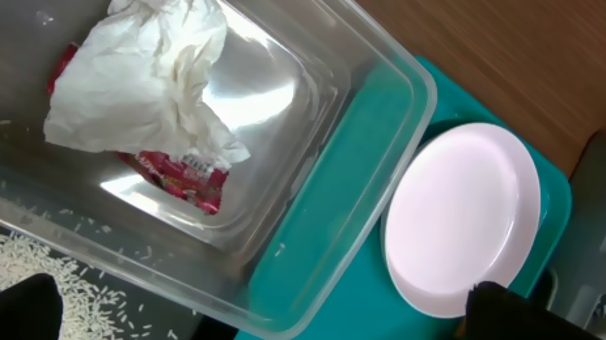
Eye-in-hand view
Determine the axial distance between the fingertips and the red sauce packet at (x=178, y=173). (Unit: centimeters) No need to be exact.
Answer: 17cm
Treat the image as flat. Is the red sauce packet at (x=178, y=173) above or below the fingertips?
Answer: Above
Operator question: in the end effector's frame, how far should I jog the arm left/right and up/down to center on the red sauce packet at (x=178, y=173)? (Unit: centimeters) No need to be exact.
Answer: Left: 6cm, then down: 6cm
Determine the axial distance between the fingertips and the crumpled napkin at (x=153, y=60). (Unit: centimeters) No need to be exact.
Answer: 19cm
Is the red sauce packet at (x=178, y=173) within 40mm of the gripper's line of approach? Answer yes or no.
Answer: No
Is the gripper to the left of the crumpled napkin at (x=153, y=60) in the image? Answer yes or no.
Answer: No
